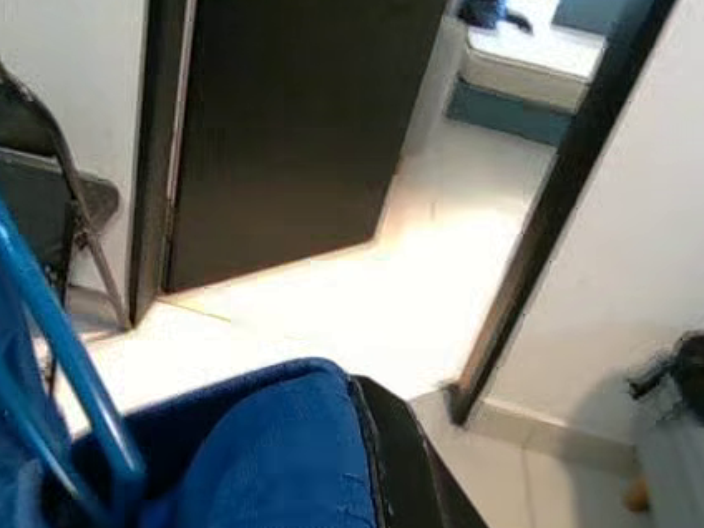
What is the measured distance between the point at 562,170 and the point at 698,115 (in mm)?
204

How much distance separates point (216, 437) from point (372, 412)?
0.079 feet

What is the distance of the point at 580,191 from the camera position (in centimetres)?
111.5

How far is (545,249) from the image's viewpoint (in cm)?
116.6

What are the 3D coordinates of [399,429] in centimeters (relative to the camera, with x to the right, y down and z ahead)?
(0.6, 2.1, 8.5)

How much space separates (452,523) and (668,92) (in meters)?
1.09

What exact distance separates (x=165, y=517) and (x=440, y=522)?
0.147 feet

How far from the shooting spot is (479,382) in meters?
1.29

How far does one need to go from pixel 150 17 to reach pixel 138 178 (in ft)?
0.91

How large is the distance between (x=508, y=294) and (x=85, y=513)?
1.17 metres

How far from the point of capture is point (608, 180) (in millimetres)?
1099

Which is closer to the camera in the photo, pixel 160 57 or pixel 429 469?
pixel 429 469

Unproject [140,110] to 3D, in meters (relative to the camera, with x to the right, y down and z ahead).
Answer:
(-0.349, -0.252, 1.090)

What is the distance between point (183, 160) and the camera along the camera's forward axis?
128.7 centimetres

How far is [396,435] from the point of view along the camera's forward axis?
0.08 m

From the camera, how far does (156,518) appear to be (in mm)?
97

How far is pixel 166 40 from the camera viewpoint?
3.409 ft

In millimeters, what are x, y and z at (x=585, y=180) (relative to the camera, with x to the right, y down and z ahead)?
(363, -130, 1109)

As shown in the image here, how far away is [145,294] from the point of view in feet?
4.39
